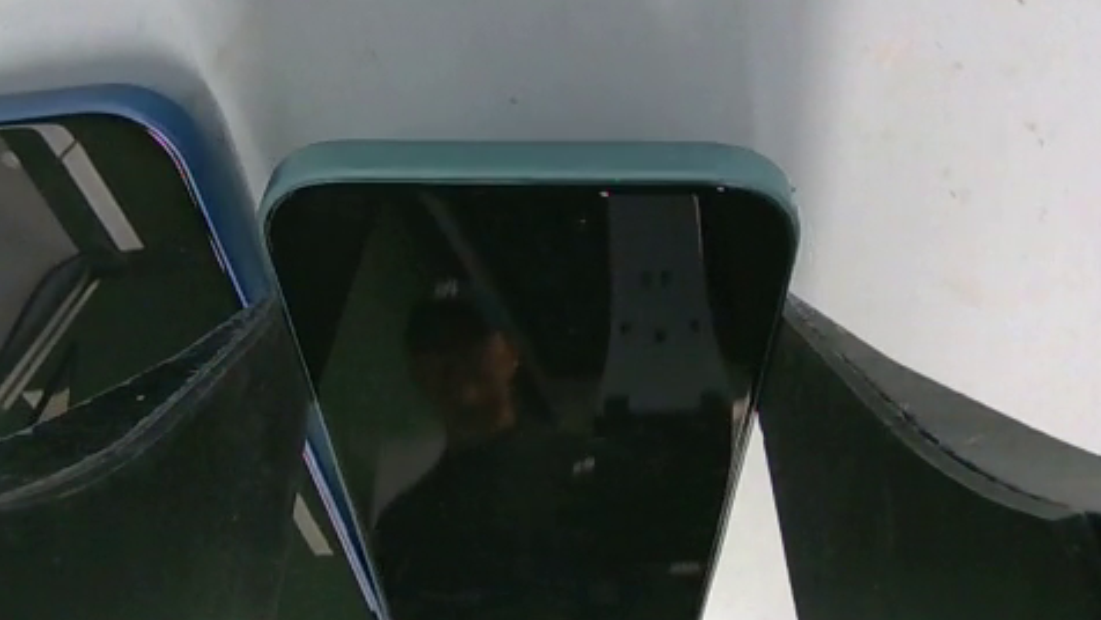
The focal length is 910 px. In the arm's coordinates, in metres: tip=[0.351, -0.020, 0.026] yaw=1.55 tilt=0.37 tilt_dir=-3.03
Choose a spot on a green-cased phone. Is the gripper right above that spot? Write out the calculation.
Green-cased phone: pixel (533, 382)
Where the gripper would land: (535, 305)
Error right in the image: about 0.000 m
Error up in the image: about -0.012 m
Image right, in the arm's axes = (cos(yaw), sin(yaw)) = (cos(1.55), sin(1.55)) = (0.021, 1.000)
Image up, in the arm's axes = (-sin(yaw), cos(yaw)) = (-1.000, 0.021)
Move = error right * image right + error up * image up = 0.000 * (0.021, 1.000) + (-0.012) * (-1.000, 0.021) = (0.012, 0.000) m
Target = tip + move = (0.351, -0.020) + (0.012, 0.000) = (0.363, -0.020) m
Length of the move = sqrt(0.012^2 + 0.000^2) = 0.012 m
Lined up (within 0.02 m)? 0.012 < 0.02, so yes
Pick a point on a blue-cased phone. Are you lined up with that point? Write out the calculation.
Blue-cased phone: pixel (26, 246)
Where the gripper would land: (535, 305)
Error right in the image: about -0.088 m
Error up in the image: about 0.006 m
Image right, in the arm's axes = (cos(yaw), sin(yaw)) = (cos(1.55), sin(1.55)) = (0.021, 1.000)
Image up, in the arm's axes = (-sin(yaw), cos(yaw)) = (-1.000, 0.021)
Move = error right * image right + error up * image up = -0.088 * (0.021, 1.000) + 0.006 * (-1.000, 0.021) = (-0.008, -0.088) m
Target = tip + move = (0.351, -0.020) + (-0.008, -0.088) = (0.343, -0.108) m
Length of the move = sqrt((-0.008)^2 + (-0.088)^2) = 0.088 m
Lined up (within 0.02 m)? 0.088 >= 0.02, so no
